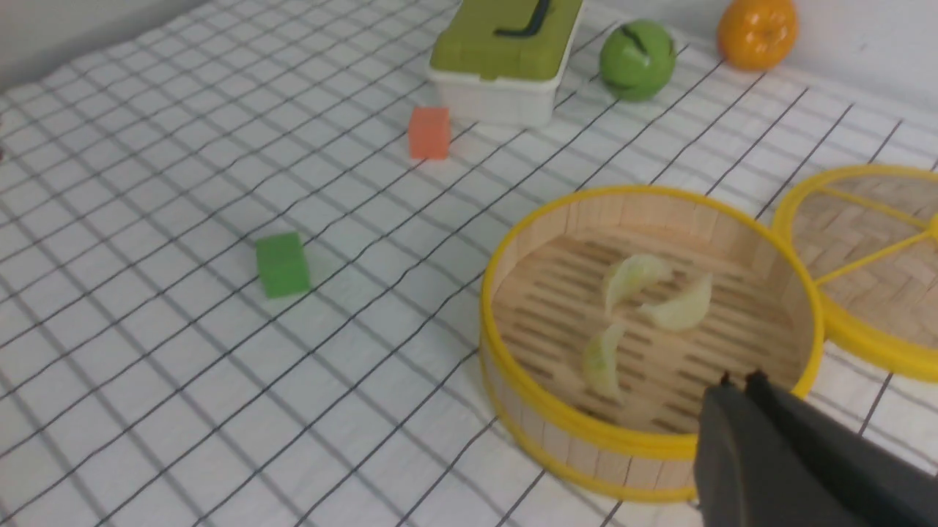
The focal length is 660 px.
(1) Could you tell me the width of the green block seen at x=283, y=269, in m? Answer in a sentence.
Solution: My estimate is 0.037 m.
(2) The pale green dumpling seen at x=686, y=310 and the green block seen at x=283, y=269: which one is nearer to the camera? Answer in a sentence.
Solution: The pale green dumpling is closest.
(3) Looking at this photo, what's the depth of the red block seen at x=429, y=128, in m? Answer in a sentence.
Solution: The camera is 0.626 m from the red block seen at x=429, y=128.
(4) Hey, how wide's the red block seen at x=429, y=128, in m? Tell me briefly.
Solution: 0.039 m
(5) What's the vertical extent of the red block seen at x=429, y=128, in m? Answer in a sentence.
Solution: Its top is 0.036 m up.
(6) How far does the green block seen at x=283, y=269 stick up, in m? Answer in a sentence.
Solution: Its top is 0.034 m up.
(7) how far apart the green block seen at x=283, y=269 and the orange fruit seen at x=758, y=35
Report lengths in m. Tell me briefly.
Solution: Looks like 0.520 m.
